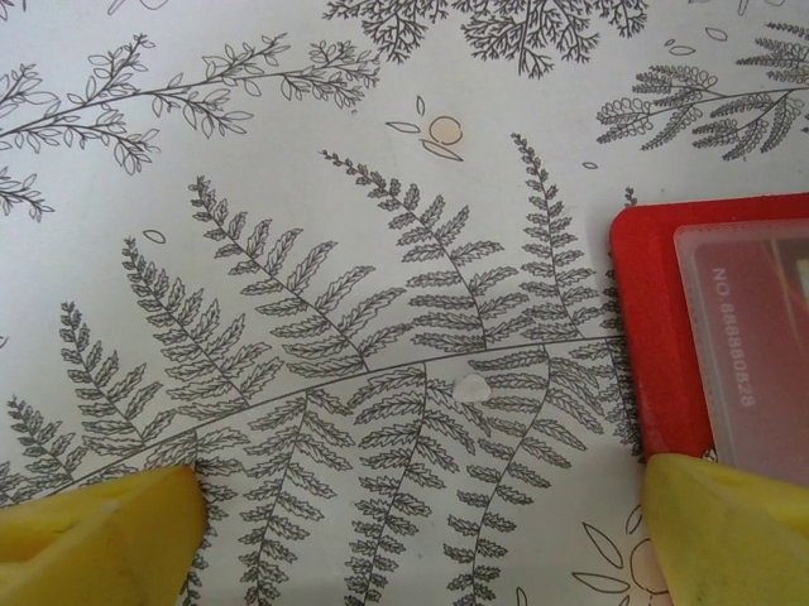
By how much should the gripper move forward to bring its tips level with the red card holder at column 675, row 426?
0.006 metres

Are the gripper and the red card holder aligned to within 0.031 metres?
Nope

